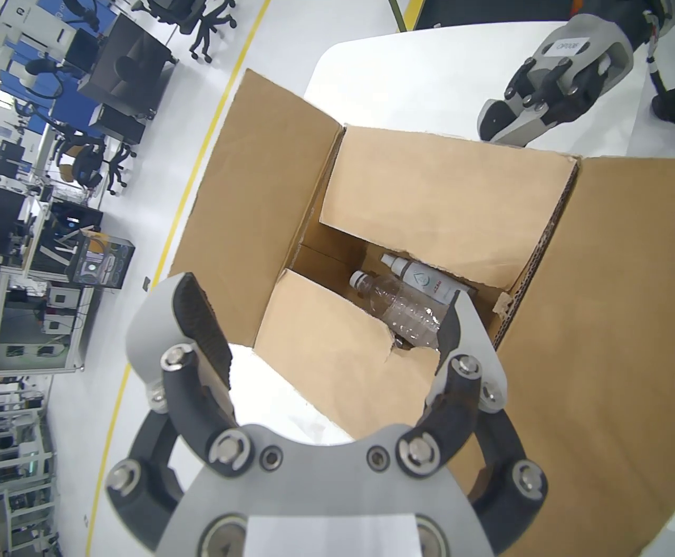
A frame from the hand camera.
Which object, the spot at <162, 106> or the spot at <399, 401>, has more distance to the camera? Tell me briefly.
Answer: The spot at <162, 106> lies farther out.
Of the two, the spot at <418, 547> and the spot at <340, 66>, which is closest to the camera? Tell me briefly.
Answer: Closer: the spot at <418, 547>
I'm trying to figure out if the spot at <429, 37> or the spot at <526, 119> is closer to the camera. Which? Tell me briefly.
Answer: The nearer one is the spot at <526, 119>.
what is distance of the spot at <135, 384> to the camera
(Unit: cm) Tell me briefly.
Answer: That's 196cm.
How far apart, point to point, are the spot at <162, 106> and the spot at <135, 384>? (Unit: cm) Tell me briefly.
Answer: 288cm
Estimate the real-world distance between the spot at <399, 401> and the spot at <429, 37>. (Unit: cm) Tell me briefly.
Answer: I get 61cm.
